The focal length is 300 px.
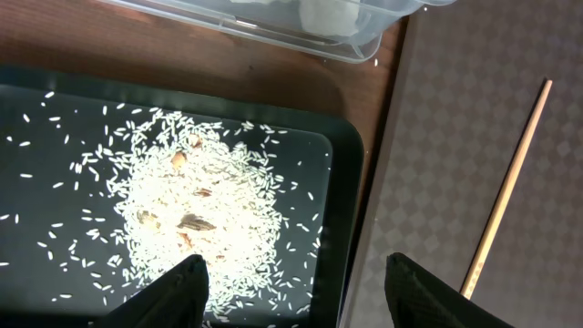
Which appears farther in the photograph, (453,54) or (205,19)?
(453,54)

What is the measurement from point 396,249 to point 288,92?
0.511 ft

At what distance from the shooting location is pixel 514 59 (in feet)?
0.83

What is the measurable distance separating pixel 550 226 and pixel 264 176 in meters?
0.26

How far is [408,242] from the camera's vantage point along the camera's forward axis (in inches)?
9.71

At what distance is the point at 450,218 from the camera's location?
251 mm

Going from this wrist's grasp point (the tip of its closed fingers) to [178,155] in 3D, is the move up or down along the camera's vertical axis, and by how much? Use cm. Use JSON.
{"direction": "up", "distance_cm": 4.0}

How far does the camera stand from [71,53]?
208mm

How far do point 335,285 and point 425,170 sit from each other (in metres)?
0.12

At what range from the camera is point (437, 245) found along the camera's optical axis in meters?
0.25

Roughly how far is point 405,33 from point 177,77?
0.18 meters

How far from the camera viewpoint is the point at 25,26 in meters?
0.20

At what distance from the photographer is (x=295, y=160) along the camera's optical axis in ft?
0.76

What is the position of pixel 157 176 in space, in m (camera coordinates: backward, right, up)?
(-0.215, -0.099, -0.009)

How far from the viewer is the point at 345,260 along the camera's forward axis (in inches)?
7.91

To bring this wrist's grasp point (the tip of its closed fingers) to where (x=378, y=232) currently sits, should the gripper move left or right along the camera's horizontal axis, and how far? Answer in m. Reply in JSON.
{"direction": "right", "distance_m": 0.070}

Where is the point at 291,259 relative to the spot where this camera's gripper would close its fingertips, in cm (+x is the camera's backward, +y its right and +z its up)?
(-13.9, 0.0, -4.1)

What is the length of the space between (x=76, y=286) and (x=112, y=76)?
0.15 meters

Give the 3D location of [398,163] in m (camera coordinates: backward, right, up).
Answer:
(-0.242, 0.086, 0.001)

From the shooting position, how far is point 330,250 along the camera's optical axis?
22.9 cm

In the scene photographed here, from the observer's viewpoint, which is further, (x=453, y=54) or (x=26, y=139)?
(x=453, y=54)

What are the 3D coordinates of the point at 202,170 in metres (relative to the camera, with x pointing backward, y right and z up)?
(-0.218, -0.067, -0.005)

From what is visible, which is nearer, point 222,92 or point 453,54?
point 222,92

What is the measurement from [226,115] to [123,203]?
0.323ft

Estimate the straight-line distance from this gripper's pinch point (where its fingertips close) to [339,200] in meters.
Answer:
0.13
